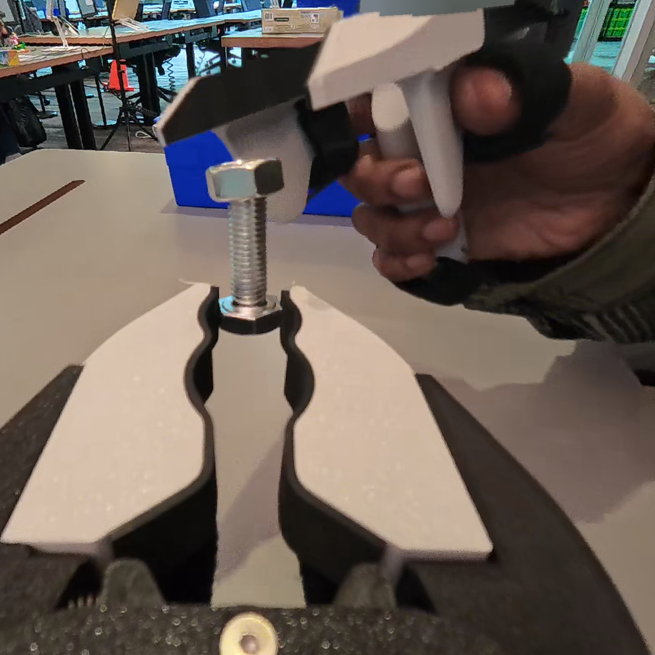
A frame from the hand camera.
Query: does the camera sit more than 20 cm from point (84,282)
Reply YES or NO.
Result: YES
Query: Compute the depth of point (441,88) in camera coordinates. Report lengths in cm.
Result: The depth is 13.5 cm.
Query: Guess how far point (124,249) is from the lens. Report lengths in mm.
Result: Its depth is about 453 mm.
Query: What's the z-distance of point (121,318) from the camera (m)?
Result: 0.354 m.
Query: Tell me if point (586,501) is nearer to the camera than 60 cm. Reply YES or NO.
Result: YES
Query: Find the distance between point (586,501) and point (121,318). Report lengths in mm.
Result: Just about 325 mm.
